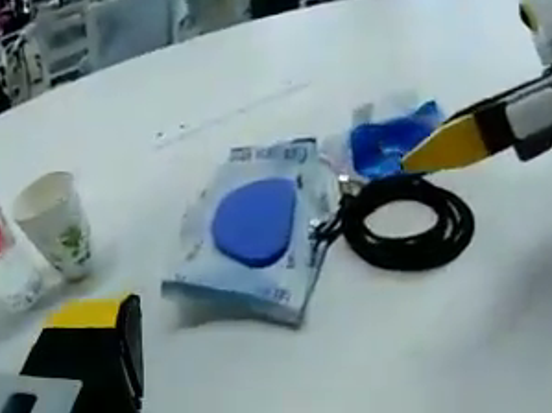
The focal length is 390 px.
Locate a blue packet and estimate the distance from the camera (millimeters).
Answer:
[390, 135], 395 millimeters

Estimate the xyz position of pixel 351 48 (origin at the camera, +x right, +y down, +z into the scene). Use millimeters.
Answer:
(151, -323, 745)

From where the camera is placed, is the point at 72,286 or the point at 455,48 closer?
the point at 72,286

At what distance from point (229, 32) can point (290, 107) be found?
0.619 meters

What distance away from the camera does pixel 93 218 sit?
413mm

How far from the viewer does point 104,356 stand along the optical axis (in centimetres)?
8.2

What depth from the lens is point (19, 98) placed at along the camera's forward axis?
2.668m

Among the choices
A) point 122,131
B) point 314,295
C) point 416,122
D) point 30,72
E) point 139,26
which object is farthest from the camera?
point 30,72

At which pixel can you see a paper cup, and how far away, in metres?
[58, 224], 0.299 metres

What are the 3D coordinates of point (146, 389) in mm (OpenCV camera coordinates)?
(-94, 130, 242)

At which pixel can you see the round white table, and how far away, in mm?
[460, 380], 207 mm

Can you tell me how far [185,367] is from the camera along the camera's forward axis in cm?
25.4

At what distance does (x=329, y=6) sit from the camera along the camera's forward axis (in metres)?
1.172

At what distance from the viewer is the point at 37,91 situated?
8.840 feet

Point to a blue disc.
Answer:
(253, 242)

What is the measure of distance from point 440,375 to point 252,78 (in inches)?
23.69

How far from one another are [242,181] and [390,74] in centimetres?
35.7

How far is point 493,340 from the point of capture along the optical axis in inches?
8.70

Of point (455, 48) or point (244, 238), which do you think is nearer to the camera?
point (244, 238)

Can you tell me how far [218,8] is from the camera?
277.2cm

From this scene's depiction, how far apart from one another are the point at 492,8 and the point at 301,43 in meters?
0.665

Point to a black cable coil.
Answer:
(405,224)
